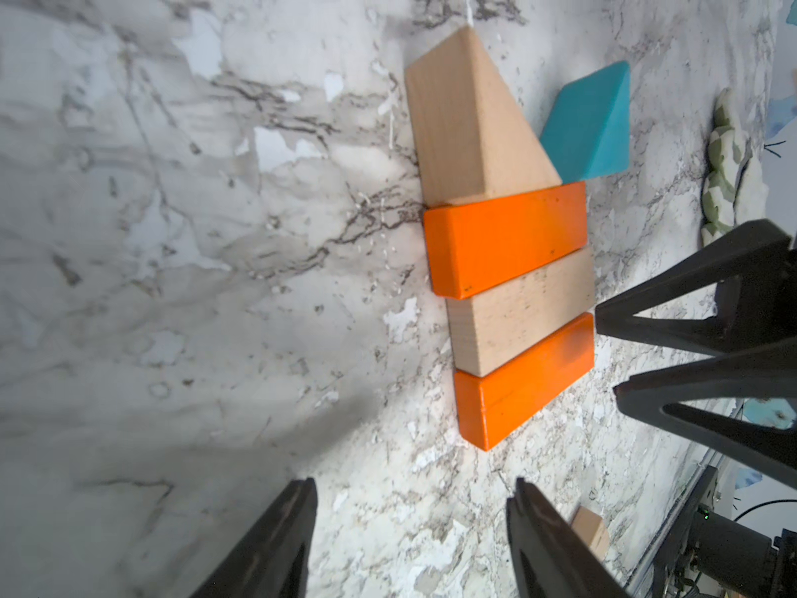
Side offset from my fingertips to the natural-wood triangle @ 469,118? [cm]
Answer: Laterally, the natural-wood triangle @ 469,118 lies away from the gripper tips by 1.7 cm right.
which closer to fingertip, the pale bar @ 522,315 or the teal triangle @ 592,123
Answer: When the pale bar @ 522,315 and the teal triangle @ 592,123 are compared by distance to the fingertips, the closer is the pale bar.
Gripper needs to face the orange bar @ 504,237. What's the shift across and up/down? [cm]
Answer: To face the orange bar @ 504,237 head-on, the hand should translate 3.4 cm right and 5.4 cm up.
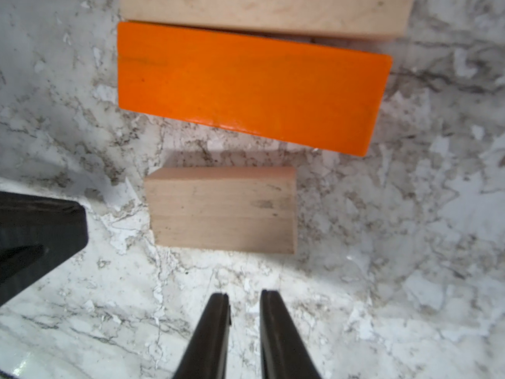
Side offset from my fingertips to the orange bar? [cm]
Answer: Laterally, the orange bar lies away from the gripper tips by 0.2 cm right.
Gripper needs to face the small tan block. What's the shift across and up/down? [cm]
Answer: To face the small tan block head-on, the hand should translate 0.6 cm left and 2.9 cm up.
